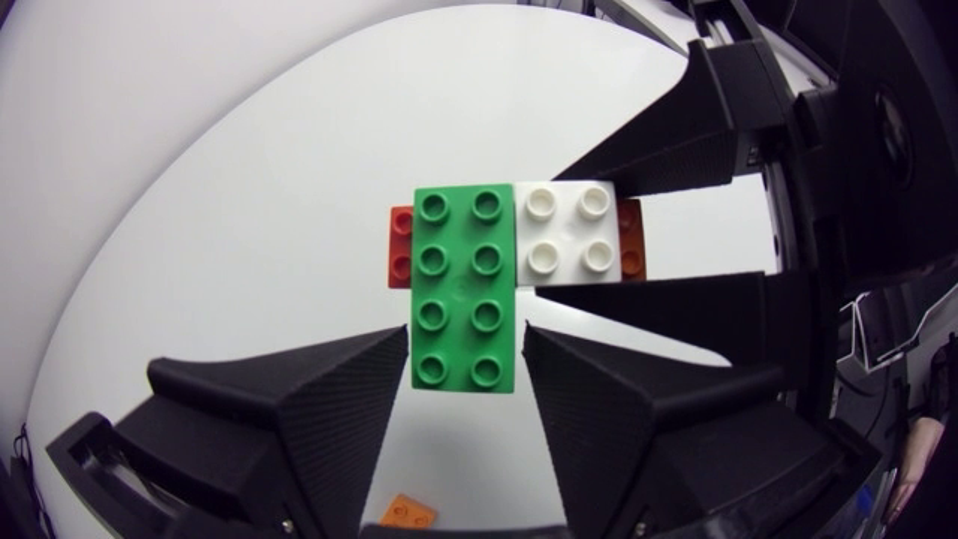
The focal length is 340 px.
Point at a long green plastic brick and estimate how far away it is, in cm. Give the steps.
Location: (464, 217)
Edges: (462, 187), (462, 391)
Span in pixels = 391 - 187 = 204 px
True span ≈ 5.9 cm
Distance = focal length · true span / span in pixels = 340 · 5.9 / 204 = 9.8 cm
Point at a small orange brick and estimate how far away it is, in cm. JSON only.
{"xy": [407, 514], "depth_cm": 17.8}
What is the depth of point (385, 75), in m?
0.465
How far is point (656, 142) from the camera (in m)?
0.079
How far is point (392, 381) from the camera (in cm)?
10.7
